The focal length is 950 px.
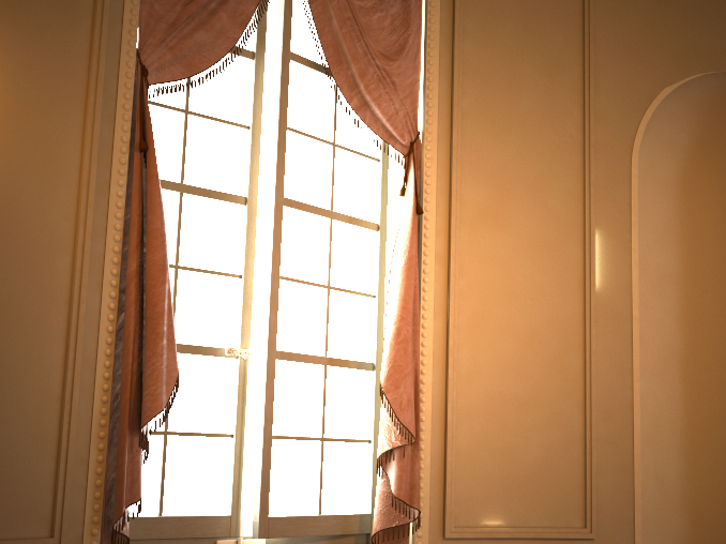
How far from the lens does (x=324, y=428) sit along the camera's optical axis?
3.88 meters

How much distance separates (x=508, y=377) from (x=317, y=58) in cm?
159

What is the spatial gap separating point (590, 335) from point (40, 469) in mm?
2382

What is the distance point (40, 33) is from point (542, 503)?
2674mm

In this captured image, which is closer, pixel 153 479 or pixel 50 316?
pixel 50 316

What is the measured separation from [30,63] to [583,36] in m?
2.55

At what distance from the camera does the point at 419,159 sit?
413cm

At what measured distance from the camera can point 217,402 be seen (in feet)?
12.1

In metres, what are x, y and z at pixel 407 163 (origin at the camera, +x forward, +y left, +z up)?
(4.09, -0.19, 0.47)

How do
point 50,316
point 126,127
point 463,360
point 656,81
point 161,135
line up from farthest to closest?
point 656,81 > point 463,360 > point 161,135 > point 126,127 > point 50,316

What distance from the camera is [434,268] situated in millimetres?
4040

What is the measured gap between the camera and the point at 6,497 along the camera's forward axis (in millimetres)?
2852

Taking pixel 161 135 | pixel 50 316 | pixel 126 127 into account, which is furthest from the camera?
pixel 161 135

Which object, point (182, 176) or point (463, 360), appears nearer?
point (182, 176)

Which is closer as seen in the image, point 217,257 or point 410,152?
point 217,257

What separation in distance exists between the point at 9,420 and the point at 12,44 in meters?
1.17

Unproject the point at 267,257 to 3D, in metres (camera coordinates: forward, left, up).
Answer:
(3.78, 0.38, 0.06)

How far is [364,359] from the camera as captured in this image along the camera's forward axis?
4.09 metres

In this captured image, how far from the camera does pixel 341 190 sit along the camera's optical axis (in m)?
4.10

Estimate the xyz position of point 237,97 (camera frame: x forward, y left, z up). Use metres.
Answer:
(3.92, 0.51, 0.71)

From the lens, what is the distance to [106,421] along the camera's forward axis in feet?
10.3

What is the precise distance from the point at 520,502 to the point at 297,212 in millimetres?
1546

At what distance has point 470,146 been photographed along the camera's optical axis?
421 cm
